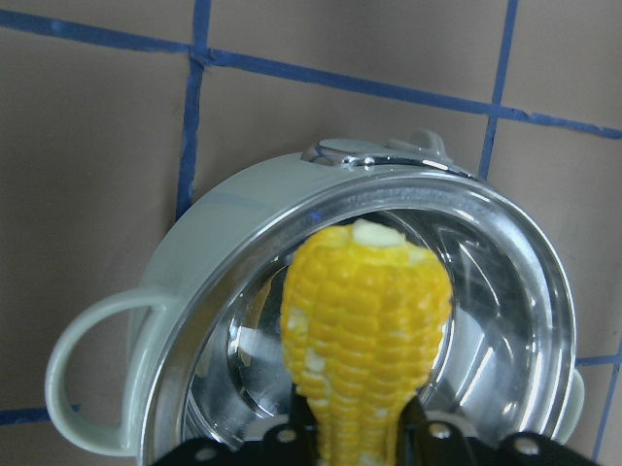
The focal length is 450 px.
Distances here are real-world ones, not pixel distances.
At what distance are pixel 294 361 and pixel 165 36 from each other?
0.222 m

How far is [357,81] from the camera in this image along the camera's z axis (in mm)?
316

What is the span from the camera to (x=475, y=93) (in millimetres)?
354

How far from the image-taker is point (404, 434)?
0.421ft

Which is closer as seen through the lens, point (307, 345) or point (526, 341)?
point (307, 345)

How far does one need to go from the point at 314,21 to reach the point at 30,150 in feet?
0.626

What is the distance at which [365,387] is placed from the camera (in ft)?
0.408

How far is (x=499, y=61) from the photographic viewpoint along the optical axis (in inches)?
13.98

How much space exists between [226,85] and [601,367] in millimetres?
477

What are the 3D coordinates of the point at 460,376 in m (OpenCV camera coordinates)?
(0.100, 0.100, 0.310)

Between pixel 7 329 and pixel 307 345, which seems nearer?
pixel 307 345

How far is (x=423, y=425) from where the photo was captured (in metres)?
0.121

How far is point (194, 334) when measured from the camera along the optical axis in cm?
18.0

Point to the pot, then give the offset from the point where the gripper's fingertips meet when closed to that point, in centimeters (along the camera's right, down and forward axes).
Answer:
(209, 292), offset (-5.3, -3.5, 1.6)

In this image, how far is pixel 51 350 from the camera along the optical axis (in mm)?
282

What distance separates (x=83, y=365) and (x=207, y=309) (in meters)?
0.164

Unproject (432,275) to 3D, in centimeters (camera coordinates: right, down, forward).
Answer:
(3.2, 1.2, 12.3)

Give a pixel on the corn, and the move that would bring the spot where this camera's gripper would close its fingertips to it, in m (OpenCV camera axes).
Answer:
(368, 321), offset (0.002, -0.035, -0.041)

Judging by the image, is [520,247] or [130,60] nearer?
[520,247]
